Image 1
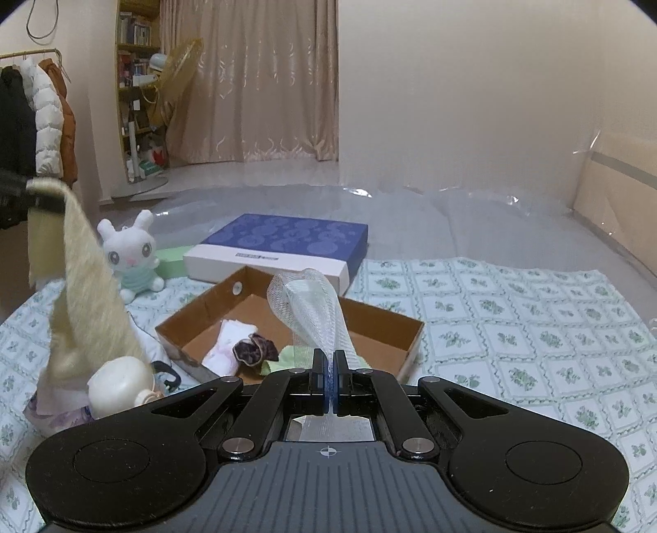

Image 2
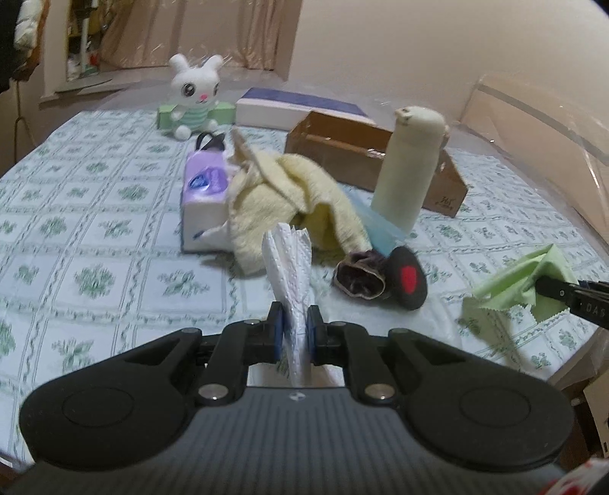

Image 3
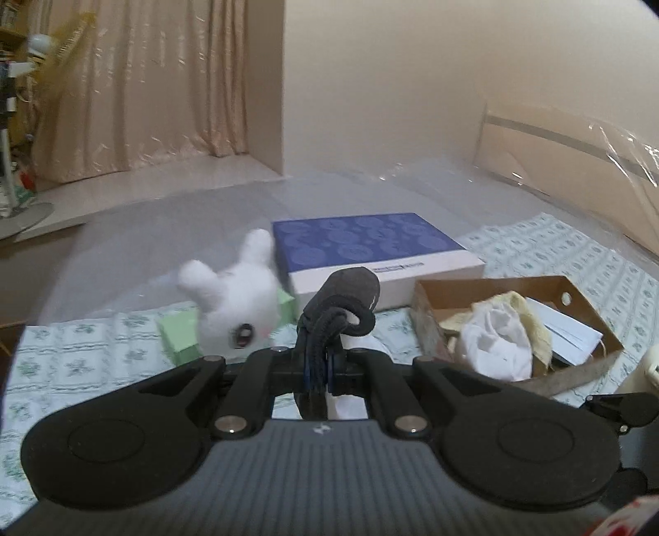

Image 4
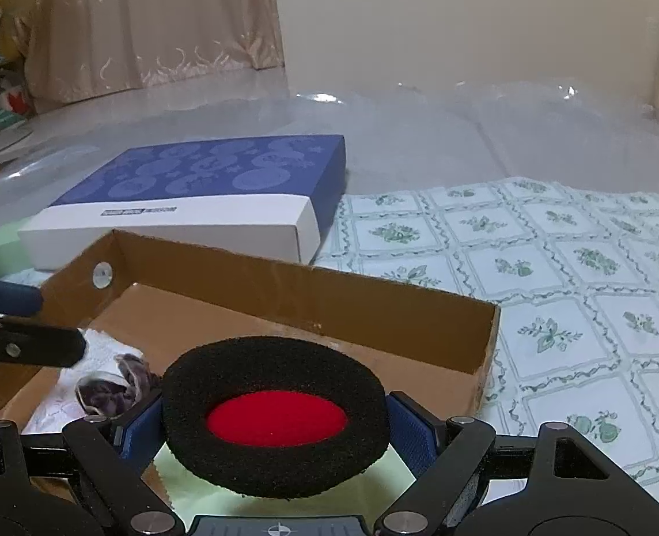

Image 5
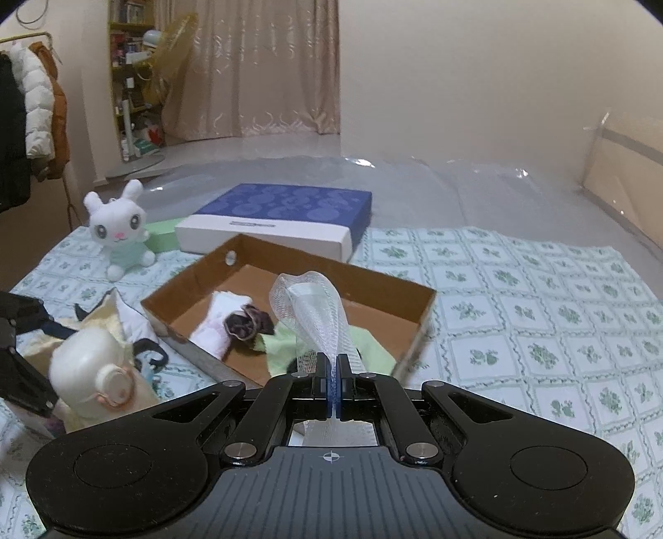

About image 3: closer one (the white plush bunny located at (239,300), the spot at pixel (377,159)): The white plush bunny located at (239,300).
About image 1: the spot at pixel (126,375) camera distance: 18.4 centimeters.
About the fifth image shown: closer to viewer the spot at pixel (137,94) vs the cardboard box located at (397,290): The cardboard box located at (397,290).
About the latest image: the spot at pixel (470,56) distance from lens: 90.4 centimeters.
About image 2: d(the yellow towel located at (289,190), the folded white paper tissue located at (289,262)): 16.3 centimeters.
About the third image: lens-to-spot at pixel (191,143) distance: 164.5 centimeters.
